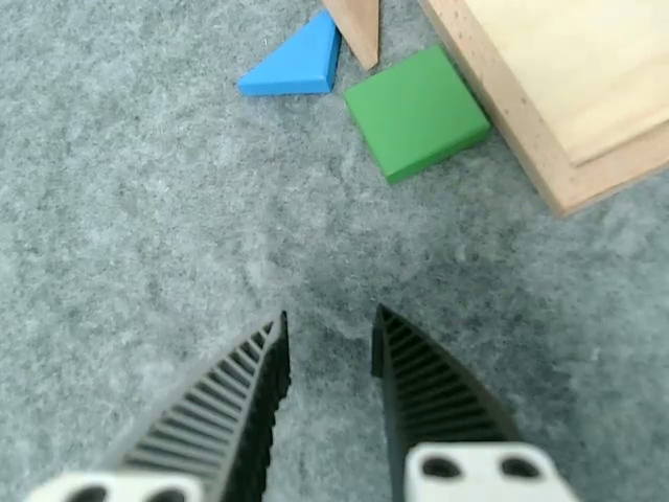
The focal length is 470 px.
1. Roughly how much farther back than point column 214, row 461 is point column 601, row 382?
Looks like 0.048 m.
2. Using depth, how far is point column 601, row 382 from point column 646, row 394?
Roughly 0.012 m.
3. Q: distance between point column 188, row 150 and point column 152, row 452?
Looks like 0.113 m.
